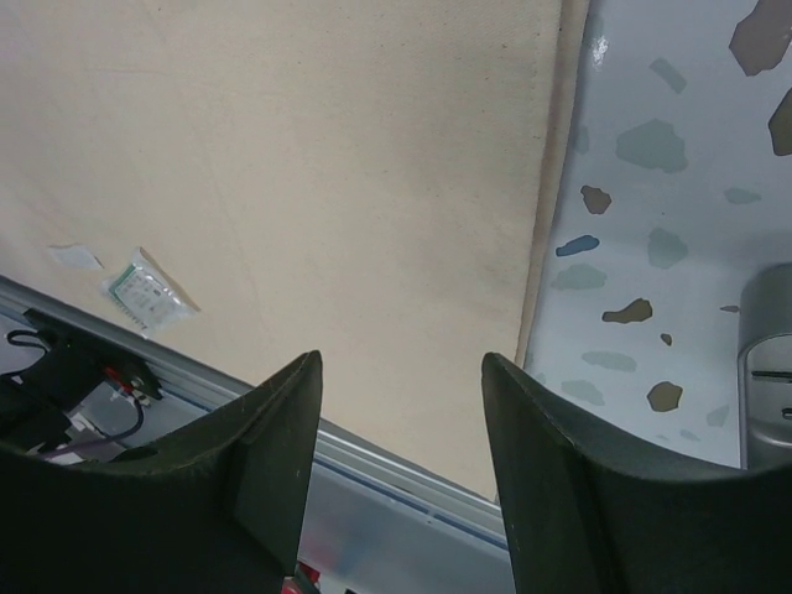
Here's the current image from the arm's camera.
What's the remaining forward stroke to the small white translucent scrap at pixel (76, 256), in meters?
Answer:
0.193 meters
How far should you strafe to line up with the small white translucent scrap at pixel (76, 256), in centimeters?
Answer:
left by 26.3 centimeters
